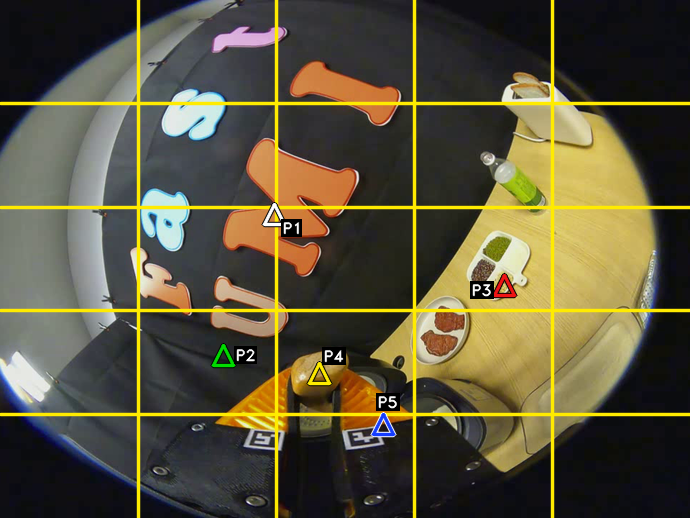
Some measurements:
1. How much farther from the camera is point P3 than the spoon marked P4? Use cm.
33.7 cm.
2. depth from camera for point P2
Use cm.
89.8 cm.
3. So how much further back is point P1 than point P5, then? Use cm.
54.4 cm.
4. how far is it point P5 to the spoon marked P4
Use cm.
4.4 cm.
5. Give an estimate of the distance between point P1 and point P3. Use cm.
63.7 cm.
